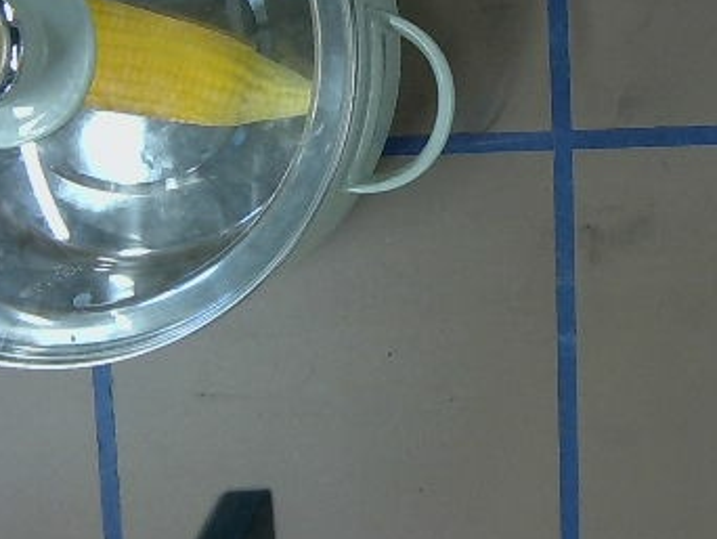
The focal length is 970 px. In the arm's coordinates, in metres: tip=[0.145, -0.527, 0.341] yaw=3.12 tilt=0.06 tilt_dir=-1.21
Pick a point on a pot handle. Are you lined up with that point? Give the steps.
Pot handle: pixel (409, 30)
Spot straight below the gripper: (533, 235)
Gap right in the picture ≈ -0.051 m
Gap up in the picture ≈ 0.097 m
Picture right, in the arm's axes = (cos(yaw), sin(yaw)) = (cos(3.12), sin(3.12)) = (-1.000, 0.022)
Picture up, in the arm's axes = (-sin(yaw), cos(yaw)) = (-0.022, -1.000)
Move = gap right × picture right + gap up × picture up = -0.051 × (-1.000, 0.022) + 0.097 × (-0.022, -1.000) = (0.049, -0.098) m
Goal = tip + move = (0.145, -0.527) + (0.049, -0.098) = (0.194, -0.625) m
Distance to move = √(0.049² + (-0.098)²) = 0.110 m
Lined up (within 0.02 m)? 0.110 ≥ 0.02, so no
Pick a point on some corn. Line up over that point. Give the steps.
Corn: pixel (166, 70)
Spot straight below the gripper: (533, 235)
Gap right in the picture ≈ -0.145 m
Gap up in the picture ≈ 0.081 m
Picture right, in the arm's axes = (cos(yaw), sin(yaw)) = (cos(3.12), sin(3.12)) = (-1.000, 0.022)
Picture up, in the arm's axes = (-sin(yaw), cos(yaw)) = (-0.022, -1.000)
Move = gap right × picture right + gap up × picture up = -0.145 × (-1.000, 0.022) + 0.081 × (-0.022, -1.000) = (0.143, -0.084) m
Goal = tip + move = (0.145, -0.527) + (0.143, -0.084) = (0.288, -0.611) m
Distance to move = √(0.143² + (-0.084)²) = 0.166 m
Lined up already (within 0.02 m)? 0.166 ≥ 0.02, so no
